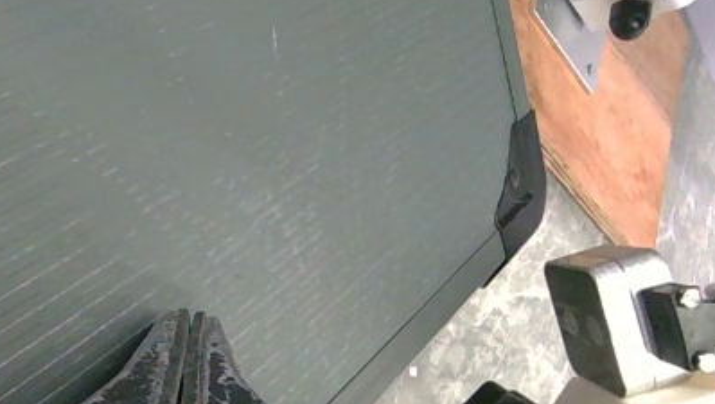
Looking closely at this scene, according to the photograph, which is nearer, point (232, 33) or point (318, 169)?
point (232, 33)

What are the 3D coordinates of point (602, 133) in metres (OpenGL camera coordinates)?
(0.165, 0.046, -0.574)

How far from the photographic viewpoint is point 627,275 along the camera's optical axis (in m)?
0.24

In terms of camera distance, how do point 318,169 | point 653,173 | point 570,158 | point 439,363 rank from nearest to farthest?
point 318,169
point 439,363
point 570,158
point 653,173

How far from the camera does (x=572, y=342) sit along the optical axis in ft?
0.85

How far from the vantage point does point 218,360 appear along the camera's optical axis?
110 mm

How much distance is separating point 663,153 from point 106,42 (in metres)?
0.62

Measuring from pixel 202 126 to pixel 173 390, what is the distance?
0.07m

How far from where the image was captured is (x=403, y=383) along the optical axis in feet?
1.30

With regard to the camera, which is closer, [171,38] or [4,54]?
[4,54]

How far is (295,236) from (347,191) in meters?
0.02

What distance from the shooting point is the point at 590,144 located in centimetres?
55.9

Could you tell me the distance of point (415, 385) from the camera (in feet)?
1.33

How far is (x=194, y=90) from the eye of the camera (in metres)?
0.15

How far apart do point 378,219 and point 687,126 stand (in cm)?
66.0

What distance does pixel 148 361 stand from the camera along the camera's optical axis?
10.8 cm

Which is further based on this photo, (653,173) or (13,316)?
(653,173)

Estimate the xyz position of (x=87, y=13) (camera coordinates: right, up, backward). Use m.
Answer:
(-0.047, 0.033, -0.130)

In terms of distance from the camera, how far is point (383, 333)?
203 mm

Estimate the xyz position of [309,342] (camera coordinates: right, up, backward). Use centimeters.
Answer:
(-1.1, -3.2, -17.8)

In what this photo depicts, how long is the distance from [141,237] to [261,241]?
33 mm

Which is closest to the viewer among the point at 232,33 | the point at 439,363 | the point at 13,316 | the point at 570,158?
the point at 13,316

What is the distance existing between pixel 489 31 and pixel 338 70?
0.08 m
